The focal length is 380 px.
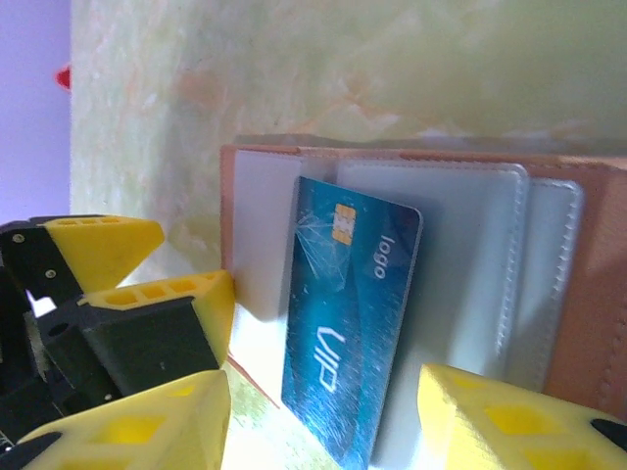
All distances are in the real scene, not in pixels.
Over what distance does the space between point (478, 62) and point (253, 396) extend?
0.531 ft

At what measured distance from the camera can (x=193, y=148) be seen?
217 mm

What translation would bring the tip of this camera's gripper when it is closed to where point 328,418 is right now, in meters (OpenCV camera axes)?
(0.002, 0.025, 0.035)

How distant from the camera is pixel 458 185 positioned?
9.6 cm

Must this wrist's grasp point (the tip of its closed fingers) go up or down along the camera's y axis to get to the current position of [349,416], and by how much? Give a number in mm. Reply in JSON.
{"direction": "down", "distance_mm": 21}

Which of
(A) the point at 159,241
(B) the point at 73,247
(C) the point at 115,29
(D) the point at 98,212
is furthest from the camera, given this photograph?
(D) the point at 98,212

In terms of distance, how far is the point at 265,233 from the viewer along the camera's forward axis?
0.158m

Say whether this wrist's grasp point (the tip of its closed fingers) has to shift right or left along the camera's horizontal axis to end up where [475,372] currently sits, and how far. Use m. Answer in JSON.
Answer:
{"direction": "right", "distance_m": 0.038}

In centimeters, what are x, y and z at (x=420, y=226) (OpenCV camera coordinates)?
(2.7, -0.2, 9.7)

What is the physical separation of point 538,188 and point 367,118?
0.186ft

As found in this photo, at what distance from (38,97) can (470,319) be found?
0.640m

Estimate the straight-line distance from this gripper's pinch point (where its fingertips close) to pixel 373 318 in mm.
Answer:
25

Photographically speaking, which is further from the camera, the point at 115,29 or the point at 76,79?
the point at 76,79

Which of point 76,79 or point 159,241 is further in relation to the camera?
point 76,79

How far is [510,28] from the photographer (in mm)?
88

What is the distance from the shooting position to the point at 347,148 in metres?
0.128

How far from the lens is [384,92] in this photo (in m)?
0.116

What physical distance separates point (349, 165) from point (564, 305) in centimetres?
7.0

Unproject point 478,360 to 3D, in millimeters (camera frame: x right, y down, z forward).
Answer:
(40, 31, 94)

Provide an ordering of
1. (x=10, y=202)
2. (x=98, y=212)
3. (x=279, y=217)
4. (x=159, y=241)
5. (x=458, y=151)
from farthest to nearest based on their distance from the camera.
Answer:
(x=10, y=202)
(x=98, y=212)
(x=159, y=241)
(x=279, y=217)
(x=458, y=151)

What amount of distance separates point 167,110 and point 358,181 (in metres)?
0.178

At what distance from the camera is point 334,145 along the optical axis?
133 millimetres

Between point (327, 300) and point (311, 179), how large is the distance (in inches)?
1.62

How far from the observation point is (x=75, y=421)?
0.223ft

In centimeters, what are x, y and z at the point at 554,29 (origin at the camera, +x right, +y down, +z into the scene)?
(5.2, -4.4, 8.1)

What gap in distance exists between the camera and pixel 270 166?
15.3cm

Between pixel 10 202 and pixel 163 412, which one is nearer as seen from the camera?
pixel 163 412
